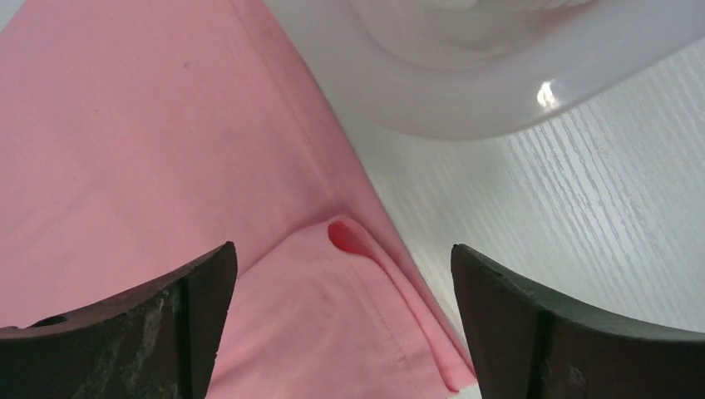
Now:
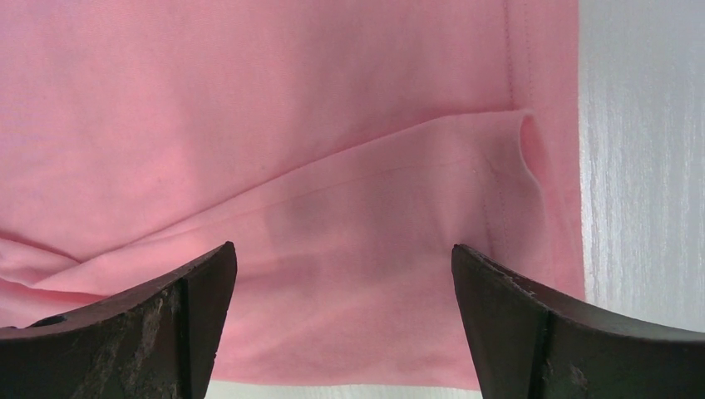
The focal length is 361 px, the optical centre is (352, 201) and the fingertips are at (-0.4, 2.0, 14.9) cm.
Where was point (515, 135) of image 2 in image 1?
[347, 227]
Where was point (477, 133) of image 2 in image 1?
[324, 230]
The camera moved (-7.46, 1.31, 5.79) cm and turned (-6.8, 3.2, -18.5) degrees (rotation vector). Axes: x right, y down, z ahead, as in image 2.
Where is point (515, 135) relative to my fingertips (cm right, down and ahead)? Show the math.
In image 1: (347, 227)
Lens distortion: small
Corrected for the turn = (347, 227) rotated by (6.8, -3.2, 18.5) degrees = (326, 179)
Disparity in x = 326 - 515 = -189 px
Pixels from centre = 326 - 352 = -26 px
Depth = (focal length * move right - pixels from centre * move ahead) / disparity = (361 * (-7.46) - (-26) * 5.79) / (-189) = (-2693.06 - (-150.54)) / (-189) = -2542.52 / (-189) = 13.5 cm
Right of the camera = (x - centre x) * depth / focal length = (515 - 352) * 13.5 / 361 = 6.1 cm
Down from the camera = (y - centre y) * depth / focal length = (135 - 201) * 13.5 / 361 = -2.5 cm
From the fingertips = (right, down, depth) - fingertips = (6.1, -2.5, 13.5) - (-0.4, 2.0, 14.9) = (6.5, -4.5, -1.4) cm
Between the fingers? no
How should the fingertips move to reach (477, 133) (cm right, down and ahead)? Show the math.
In image 1: (324, 230)
Lens distortion: small
Corrected for the turn = (324, 230) rotated by (6.8, -3.2, 18.5) degrees = (303, 174)
Disparity in x = 303 - 477 = -174 px
Pixels from centre = 303 - 352 = -49 px
Depth = (focal length * move right - pixels from centre * move ahead) / disparity = (361 * (-7.46) - (-49) * 5.79) / (-174) = (-2693.06 - (-283.71)) / (-174) = -2409.35 / (-174) = 13.8 cm
Right of the camera = (x - centre x) * depth / focal length = (477 - 352) * 13.8 / 361 = 4.8 cm
Down from the camera = (y - centre y) * depth / focal length = (133 - 201) * 13.8 / 361 = -2.6 cm
From the fingertips = (right, down, depth) - fingertips = (4.8, -2.6, 13.8) - (-0.4, 2.0, 14.9) = (5.2, -4.6, -1.1) cm
Between the fingers? no
